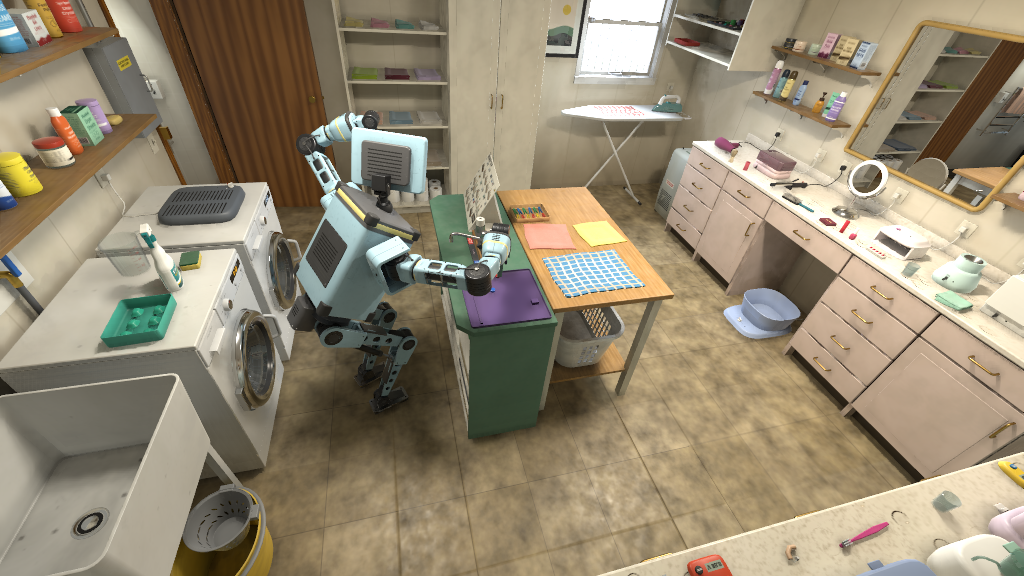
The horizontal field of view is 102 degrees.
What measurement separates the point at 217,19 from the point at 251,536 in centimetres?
318.9

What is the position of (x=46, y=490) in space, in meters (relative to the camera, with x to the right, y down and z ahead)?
(-1.474, 0.641, 1.332)

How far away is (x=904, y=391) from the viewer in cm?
212.5

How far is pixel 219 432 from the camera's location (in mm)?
1742

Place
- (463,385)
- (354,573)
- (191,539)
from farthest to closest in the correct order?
(463,385) > (354,573) > (191,539)

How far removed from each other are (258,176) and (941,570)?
439.1 cm

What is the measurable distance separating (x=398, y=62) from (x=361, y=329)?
8.263 ft

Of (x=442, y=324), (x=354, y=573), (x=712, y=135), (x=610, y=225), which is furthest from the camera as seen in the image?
(x=712, y=135)

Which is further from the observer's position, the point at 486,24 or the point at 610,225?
the point at 486,24

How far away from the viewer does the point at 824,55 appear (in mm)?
2774

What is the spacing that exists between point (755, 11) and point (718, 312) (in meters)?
2.11

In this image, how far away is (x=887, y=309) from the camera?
2167mm

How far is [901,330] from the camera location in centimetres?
211.5

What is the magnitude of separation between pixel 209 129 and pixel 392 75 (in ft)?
5.01

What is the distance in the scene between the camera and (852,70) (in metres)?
2.54

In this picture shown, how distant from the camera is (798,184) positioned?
9.263ft

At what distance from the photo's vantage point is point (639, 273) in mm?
2053

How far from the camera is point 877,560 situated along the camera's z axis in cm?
99.3

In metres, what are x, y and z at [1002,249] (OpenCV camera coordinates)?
(2.455, -0.193, 2.105)

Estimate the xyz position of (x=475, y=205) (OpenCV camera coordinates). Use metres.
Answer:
(-0.197, -0.446, 2.272)

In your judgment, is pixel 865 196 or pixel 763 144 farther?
pixel 763 144

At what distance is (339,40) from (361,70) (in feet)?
1.08
